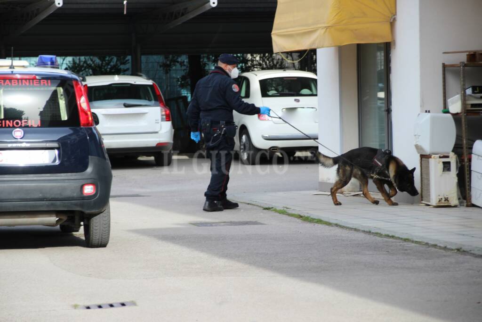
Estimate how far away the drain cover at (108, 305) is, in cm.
1029.7
